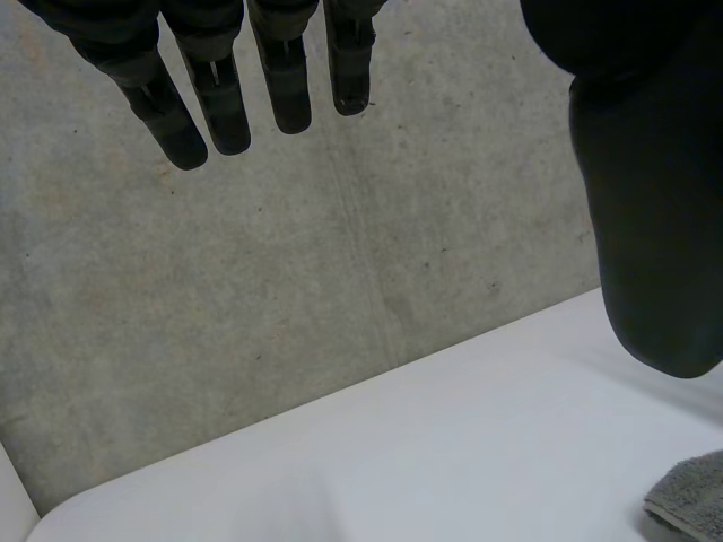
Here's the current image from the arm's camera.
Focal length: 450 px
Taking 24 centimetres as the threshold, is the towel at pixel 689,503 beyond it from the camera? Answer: Yes.
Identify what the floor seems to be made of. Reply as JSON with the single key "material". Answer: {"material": "concrete"}
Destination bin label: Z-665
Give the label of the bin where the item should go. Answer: Bin Z-665
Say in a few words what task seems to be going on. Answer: Possibly reaching for or handling a cloth
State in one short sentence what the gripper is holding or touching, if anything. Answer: The gripper doesn't appear to be holding or touching anything.
